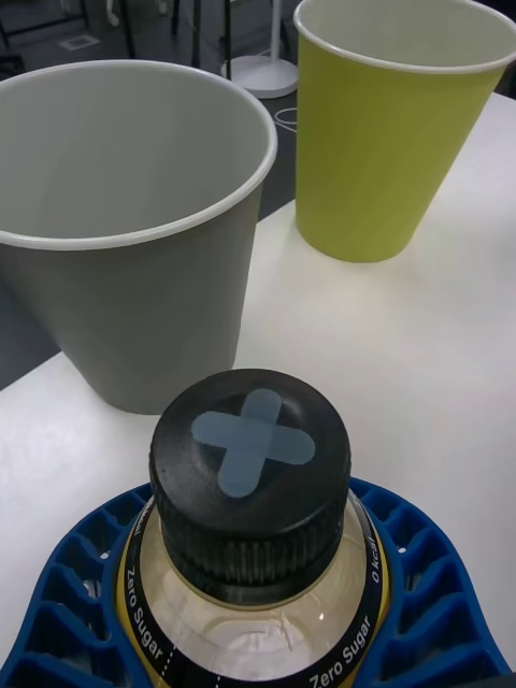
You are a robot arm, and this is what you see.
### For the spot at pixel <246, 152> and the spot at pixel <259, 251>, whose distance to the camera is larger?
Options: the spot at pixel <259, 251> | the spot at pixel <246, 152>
the spot at pixel <259, 251>

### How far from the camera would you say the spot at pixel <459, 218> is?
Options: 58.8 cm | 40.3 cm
58.8 cm

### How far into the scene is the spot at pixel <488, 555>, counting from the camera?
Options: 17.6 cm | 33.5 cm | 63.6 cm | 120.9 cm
33.5 cm

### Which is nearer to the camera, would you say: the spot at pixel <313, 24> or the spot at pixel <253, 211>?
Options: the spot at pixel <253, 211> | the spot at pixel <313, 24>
the spot at pixel <253, 211>

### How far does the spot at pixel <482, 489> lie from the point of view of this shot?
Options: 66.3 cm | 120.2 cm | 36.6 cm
36.6 cm

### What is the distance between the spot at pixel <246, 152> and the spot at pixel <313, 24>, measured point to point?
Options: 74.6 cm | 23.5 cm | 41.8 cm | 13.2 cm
23.5 cm

